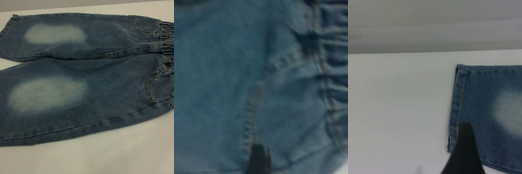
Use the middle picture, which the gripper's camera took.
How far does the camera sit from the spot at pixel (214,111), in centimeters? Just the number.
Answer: 28.6
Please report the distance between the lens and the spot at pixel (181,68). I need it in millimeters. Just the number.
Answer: 301
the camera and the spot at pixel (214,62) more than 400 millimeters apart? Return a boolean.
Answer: False
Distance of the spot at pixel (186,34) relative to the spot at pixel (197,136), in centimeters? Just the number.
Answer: 10.6
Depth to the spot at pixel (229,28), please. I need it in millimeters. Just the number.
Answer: 263
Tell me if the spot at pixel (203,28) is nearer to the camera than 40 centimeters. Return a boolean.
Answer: True
